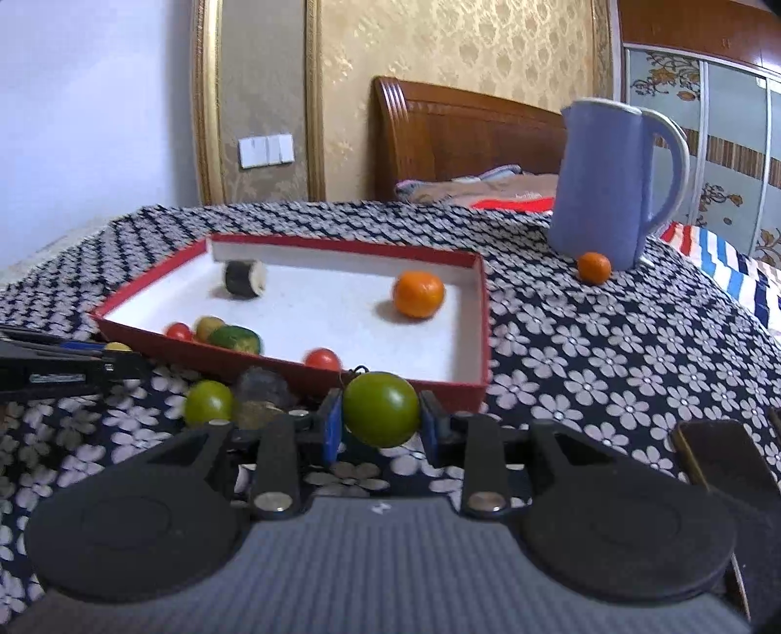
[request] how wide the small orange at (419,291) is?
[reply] 43 millimeters
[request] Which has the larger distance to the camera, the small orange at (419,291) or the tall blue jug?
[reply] the tall blue jug
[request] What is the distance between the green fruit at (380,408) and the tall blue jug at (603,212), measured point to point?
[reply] 447 millimeters
